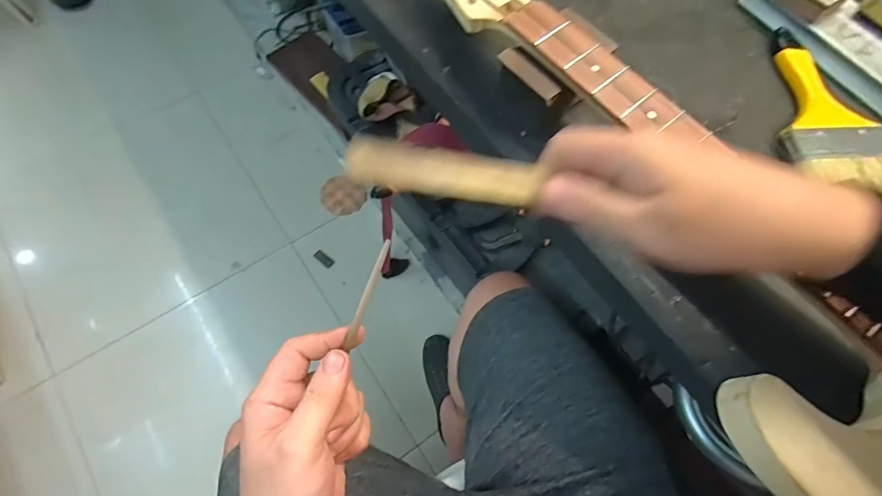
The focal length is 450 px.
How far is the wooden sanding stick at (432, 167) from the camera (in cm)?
27.7
